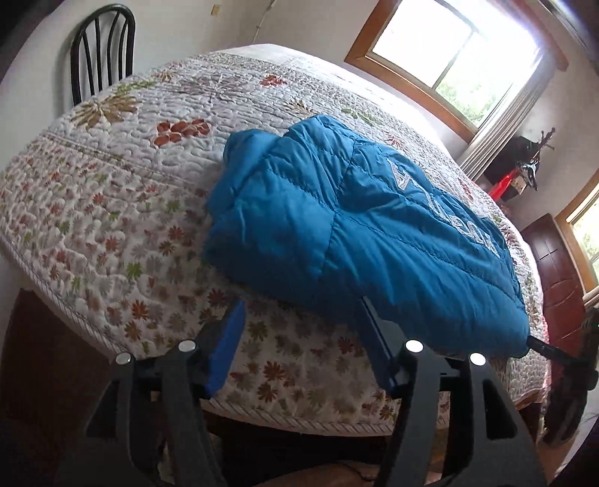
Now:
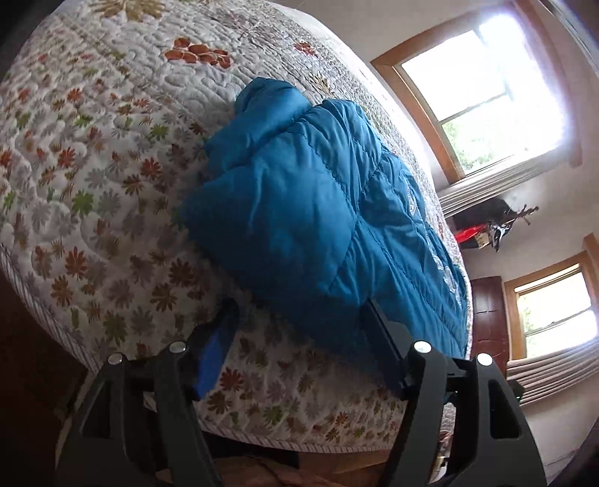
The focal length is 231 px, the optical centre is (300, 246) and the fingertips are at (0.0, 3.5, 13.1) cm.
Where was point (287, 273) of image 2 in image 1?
[283, 272]
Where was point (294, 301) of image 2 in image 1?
[302, 294]
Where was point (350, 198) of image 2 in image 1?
[324, 199]
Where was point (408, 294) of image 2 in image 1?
[410, 257]
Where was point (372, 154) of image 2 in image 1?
[341, 154]
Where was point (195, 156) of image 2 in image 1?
[206, 213]
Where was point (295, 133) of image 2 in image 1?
[262, 169]
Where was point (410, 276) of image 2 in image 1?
[409, 241]
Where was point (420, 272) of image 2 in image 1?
[419, 235]
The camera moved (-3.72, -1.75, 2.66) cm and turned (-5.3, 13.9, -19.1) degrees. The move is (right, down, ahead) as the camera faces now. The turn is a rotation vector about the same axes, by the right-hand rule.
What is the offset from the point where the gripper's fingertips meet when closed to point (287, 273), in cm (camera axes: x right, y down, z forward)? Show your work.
In image 1: (283, 272)
Lens distortion: small
Corrected for the turn = (283, 272) rotated by (5.3, -13.9, 19.1) degrees = (221, 235)
Shift in x = 221 - 287 = -66 px
Pixels from centre = 221 - 300 = -79 px
Depth = (focal length * move right - pixels from centre * move ahead) / shift = (231 * (-3.72) - (-79) * 2.66) / (-66) = (-859.32 - (-210.14)) / (-66) = -649.18 / (-66) = 9.8 cm
Right of the camera = (x - centre x) * depth / focal length = (287 - 300) * 9.8 / 231 = -0.6 cm
Down from the camera = (y - centre y) * depth / focal length = (273 - 246) * 9.8 / 231 = 1.1 cm
Offset = (right, down, depth) - fingertips = (-0.6, 1.1, 9.8) - (0.0, 3.5, 13.1) = (-0.6, -2.4, -3.3) cm
Between the fingers? no
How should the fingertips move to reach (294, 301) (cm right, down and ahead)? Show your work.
In image 1: (302, 294)
Lens distortion: small
Corrected for the turn = (302, 294) rotated by (5.3, -13.9, 19.1) degrees = (234, 262)
Shift in x = 234 - 294 = -60 px
Pixels from centre = 234 - 300 = -66 px
Depth = (focal length * move right - pixels from centre * move ahead) / shift = (231 * (-3.72) - (-66) * 2.66) / (-60) = (-859.32 - (-175.56)) / (-60) = -683.76 / (-60) = 11.4 cm
Right of the camera = (x - centre x) * depth / focal length = (294 - 300) * 11.4 / 231 = -0.3 cm
Down from the camera = (y - centre y) * depth / focal length = (301 - 246) * 11.4 / 231 = 2.7 cm
Offset = (right, down, depth) - fingertips = (-0.3, 2.7, 11.4) - (0.0, 3.5, 13.1) = (-0.3, -0.8, -1.7) cm
Between the fingers? maybe
